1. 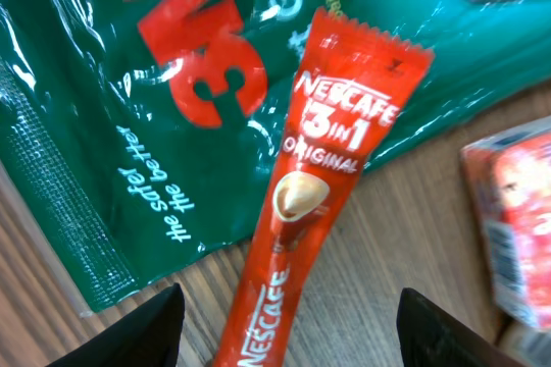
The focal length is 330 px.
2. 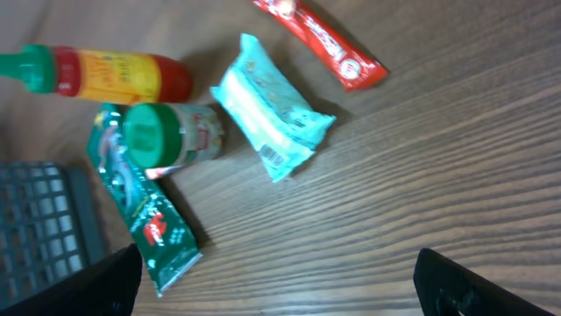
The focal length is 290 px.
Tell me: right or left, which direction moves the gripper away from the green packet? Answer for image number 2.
right
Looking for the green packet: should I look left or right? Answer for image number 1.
left
